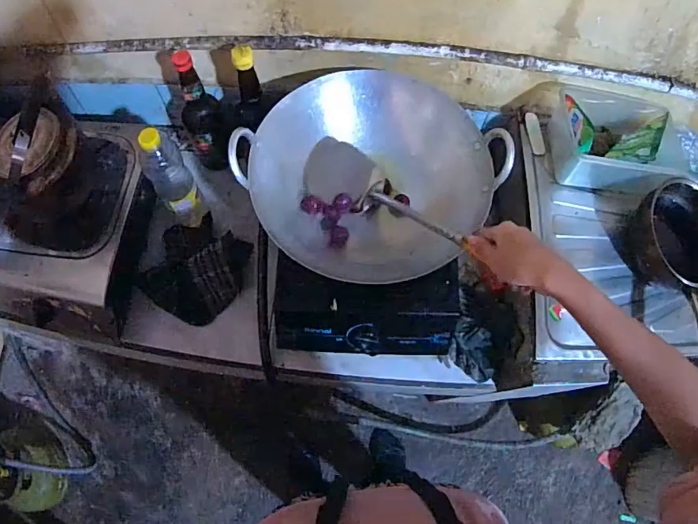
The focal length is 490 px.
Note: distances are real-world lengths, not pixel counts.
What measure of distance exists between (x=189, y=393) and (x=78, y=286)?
0.639 meters

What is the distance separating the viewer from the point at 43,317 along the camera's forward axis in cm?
71.2

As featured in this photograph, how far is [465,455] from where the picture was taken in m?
1.271

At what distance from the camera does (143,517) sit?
3.646 ft

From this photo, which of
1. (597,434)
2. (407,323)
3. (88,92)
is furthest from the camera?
(597,434)

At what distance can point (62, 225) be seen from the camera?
712 millimetres

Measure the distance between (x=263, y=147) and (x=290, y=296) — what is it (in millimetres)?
221

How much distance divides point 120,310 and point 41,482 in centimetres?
65.9

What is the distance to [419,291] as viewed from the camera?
71.6 centimetres

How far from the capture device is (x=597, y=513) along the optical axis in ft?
4.128

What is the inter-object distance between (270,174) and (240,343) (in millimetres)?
294

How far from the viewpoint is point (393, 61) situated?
0.715 metres

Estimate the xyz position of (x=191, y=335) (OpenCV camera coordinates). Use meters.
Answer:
(-0.260, 0.126, 0.774)

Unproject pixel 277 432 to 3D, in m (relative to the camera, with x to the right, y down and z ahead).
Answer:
(-0.190, 0.466, 1.255)

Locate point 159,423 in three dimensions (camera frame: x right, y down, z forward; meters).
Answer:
(-0.513, 0.457, 1.219)

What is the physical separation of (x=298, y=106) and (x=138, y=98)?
374 mm

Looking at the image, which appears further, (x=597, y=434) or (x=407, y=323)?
(x=597, y=434)

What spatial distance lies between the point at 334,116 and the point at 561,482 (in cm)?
126.4

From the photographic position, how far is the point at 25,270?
2.290 feet

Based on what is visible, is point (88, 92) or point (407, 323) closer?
point (407, 323)

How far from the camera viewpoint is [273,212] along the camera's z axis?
2.124 feet

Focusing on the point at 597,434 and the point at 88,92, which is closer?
the point at 88,92

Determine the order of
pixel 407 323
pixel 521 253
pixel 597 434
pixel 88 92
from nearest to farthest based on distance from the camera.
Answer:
pixel 521 253 < pixel 407 323 < pixel 88 92 < pixel 597 434
